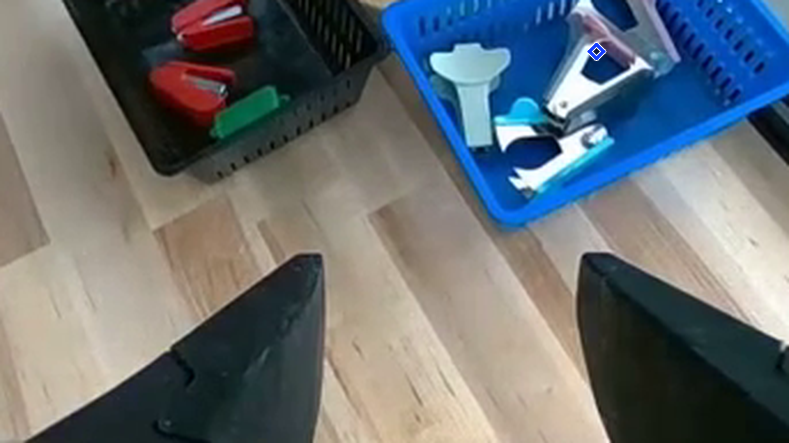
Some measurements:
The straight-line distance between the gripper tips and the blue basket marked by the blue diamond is 282 mm.
